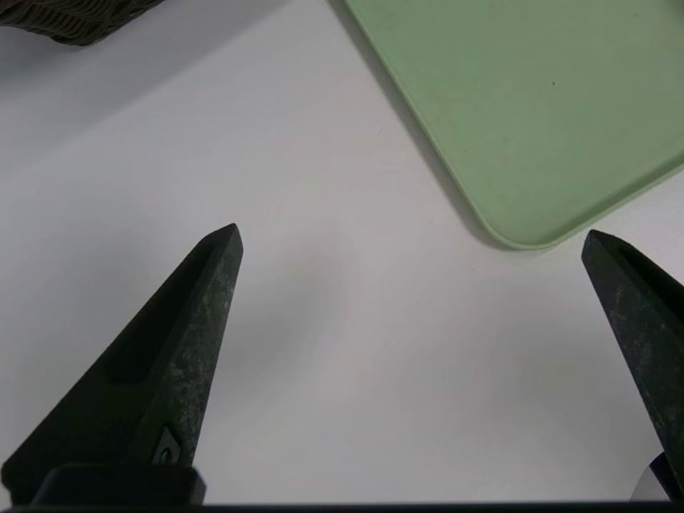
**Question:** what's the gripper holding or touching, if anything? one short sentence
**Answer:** The gripper isn't holding anything.

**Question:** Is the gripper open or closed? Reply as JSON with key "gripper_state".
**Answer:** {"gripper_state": "open"}

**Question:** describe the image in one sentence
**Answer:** A wrist-camera view of two dark gripper fingers over a white surface, with part of a green tray at the upper right and the edge of a dark woven item at the upper left.

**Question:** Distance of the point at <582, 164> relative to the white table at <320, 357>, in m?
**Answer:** 0.203m.

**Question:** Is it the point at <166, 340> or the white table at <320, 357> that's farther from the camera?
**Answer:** The white table at <320, 357>.

